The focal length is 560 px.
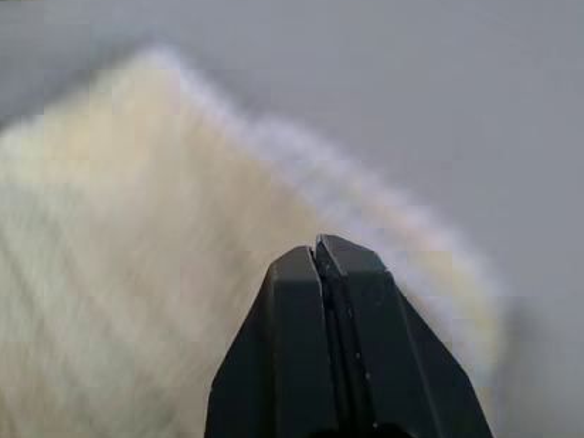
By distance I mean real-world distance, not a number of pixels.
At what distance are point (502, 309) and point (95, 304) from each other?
99 millimetres

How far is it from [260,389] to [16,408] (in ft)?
0.263

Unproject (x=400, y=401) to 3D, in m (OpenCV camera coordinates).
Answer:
(0.011, 0.019, 0.060)

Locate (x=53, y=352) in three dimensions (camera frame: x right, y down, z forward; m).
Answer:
(-0.055, 0.031, 0.126)

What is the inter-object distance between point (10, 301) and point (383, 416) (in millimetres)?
115

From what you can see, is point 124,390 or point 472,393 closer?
point 472,393

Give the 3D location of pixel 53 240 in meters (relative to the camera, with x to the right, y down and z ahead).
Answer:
(-0.067, 0.006, 0.155)

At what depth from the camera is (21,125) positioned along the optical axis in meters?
0.207

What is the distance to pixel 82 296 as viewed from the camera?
0.138 metres

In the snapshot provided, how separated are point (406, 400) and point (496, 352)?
78 mm

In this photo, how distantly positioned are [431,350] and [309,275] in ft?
0.062

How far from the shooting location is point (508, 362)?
0.128 metres

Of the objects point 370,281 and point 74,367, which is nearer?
point 370,281

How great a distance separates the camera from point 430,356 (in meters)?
0.068

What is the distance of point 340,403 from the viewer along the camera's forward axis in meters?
0.062

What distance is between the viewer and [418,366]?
0.065 meters

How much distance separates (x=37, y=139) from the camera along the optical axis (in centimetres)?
19.6

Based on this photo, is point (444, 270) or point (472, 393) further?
point (444, 270)

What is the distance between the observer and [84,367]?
12.2 cm

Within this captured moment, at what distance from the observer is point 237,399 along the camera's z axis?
0.206 feet

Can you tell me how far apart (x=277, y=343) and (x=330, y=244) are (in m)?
0.027
